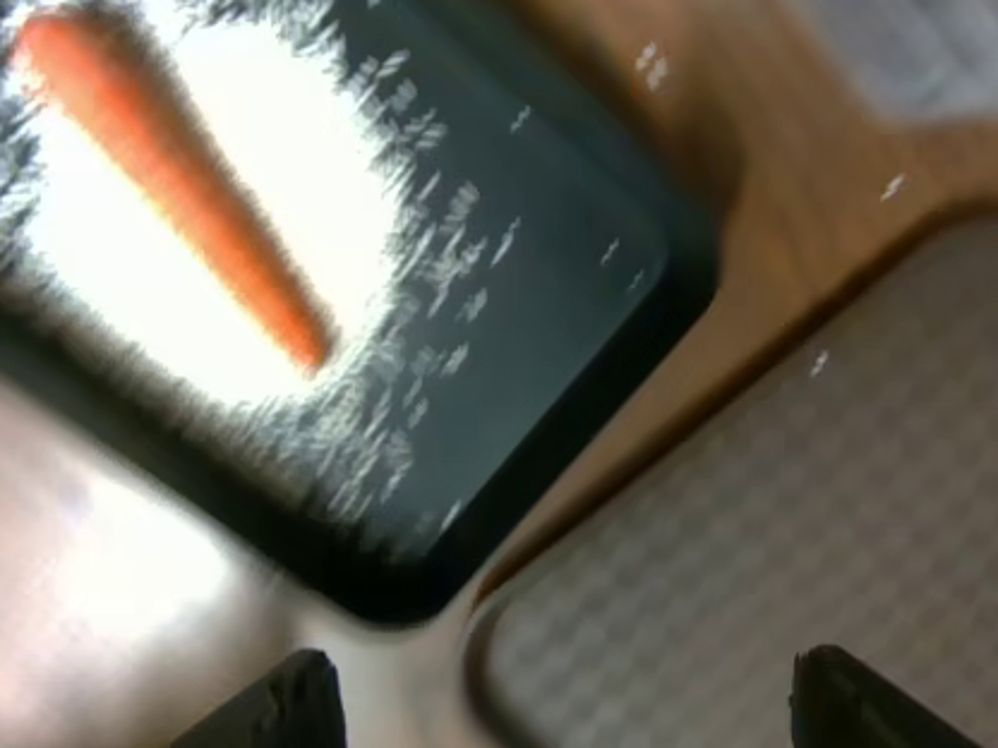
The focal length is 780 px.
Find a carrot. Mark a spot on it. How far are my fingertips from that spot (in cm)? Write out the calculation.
Where the fingertips would meet: at (552, 689), depth ≈ 9.5 cm
Carrot: at (104, 87), depth ≈ 24.5 cm
Forward = object depth − fingertip depth = 24.5 − 9.5 = 15.0 cm
Right of the fingertips ≈ -14.4 cm
Down from the fingertips ≈ -13.8 cm
Total distance = √(forward² + right² + down²) = √(15.0² + (-14.4)² + (-13.8)²) = 25.0 cm
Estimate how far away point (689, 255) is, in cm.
29.2
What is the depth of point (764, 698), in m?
0.341
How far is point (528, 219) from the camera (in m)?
0.283
